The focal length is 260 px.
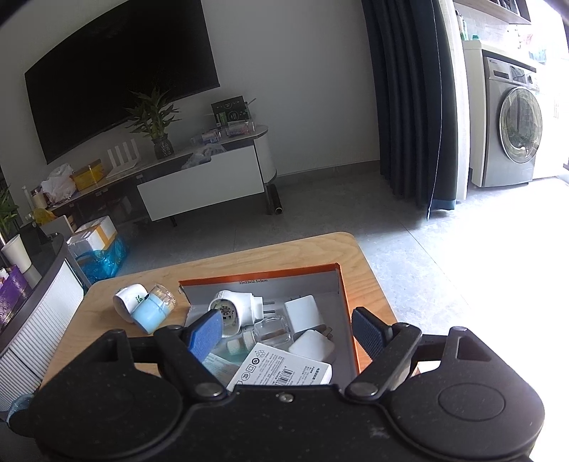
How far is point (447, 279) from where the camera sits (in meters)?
0.829

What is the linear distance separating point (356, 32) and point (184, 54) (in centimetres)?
99.6

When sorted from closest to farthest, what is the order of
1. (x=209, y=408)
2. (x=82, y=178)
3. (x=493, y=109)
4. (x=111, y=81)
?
(x=209, y=408) → (x=493, y=109) → (x=111, y=81) → (x=82, y=178)

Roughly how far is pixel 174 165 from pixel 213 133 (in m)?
0.262

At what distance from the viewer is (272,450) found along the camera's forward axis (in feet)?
0.128

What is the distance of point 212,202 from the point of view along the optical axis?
1239 mm

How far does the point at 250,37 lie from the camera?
1.133 m

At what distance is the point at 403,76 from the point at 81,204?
190.7 cm

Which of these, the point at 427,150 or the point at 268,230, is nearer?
the point at 427,150

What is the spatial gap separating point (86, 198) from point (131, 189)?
1.034ft

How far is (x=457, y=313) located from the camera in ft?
2.321

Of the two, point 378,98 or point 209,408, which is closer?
point 209,408

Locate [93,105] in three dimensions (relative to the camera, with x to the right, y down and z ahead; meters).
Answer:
(-1.215, -0.903, 1.146)

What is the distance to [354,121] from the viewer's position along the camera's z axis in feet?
4.836

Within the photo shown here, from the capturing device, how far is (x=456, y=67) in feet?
2.524

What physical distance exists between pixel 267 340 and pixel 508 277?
0.995 m

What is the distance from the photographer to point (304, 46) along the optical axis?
1186 mm

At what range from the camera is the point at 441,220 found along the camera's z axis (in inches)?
43.83

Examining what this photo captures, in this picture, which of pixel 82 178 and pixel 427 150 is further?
pixel 82 178

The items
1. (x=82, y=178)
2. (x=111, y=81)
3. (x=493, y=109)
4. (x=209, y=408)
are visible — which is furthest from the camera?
(x=82, y=178)

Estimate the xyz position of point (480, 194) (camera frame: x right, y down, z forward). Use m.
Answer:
(1.140, -0.318, 1.228)

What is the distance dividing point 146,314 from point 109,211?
1.352m

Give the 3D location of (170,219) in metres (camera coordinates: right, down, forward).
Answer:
(-0.780, -0.201, 1.651)
